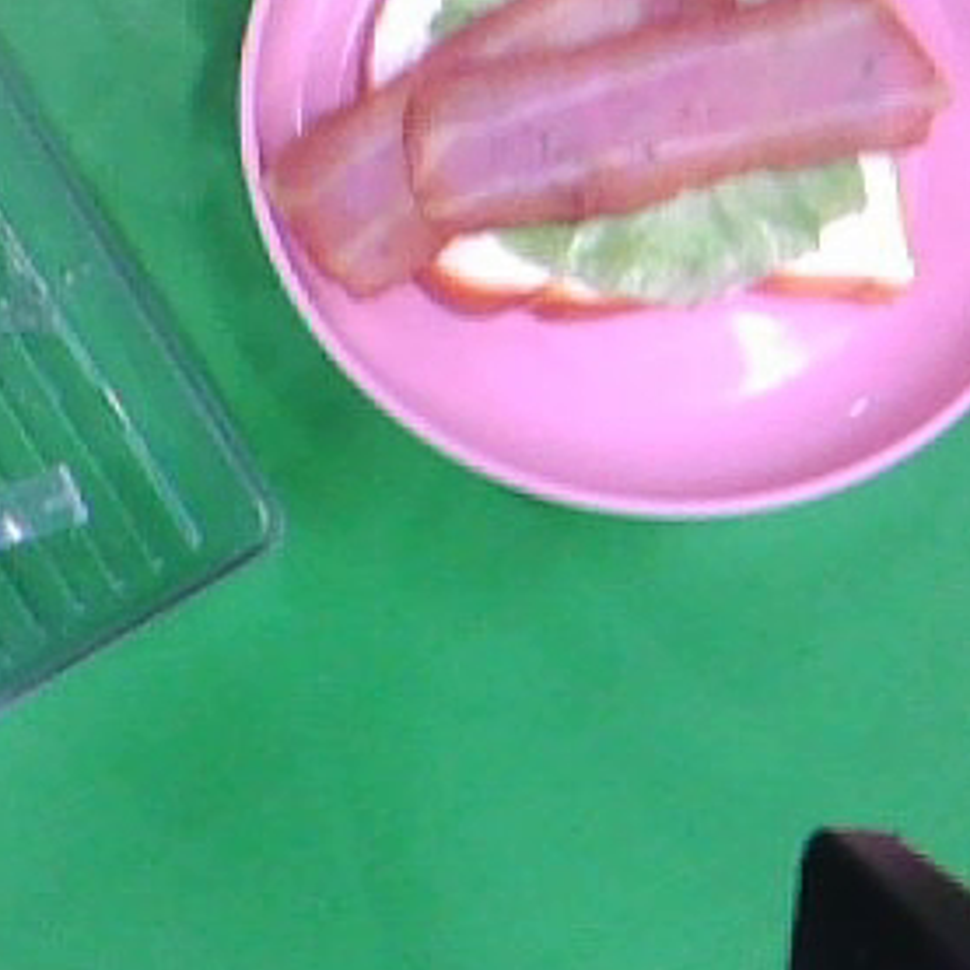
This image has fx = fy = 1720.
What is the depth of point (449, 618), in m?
0.438
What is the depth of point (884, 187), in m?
0.437
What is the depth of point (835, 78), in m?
0.432
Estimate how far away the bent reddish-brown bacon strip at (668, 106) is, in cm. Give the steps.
Physical span ≈ 13.3 cm
Endpoints: (411, 165), (920, 49)
Apparent span = √((920 - 411)² + (165 - 49)²) = 522 px
Distance from the camera = focal length · physical span / apparent span = 1720 · 13.3 / 522 = 43.8 cm
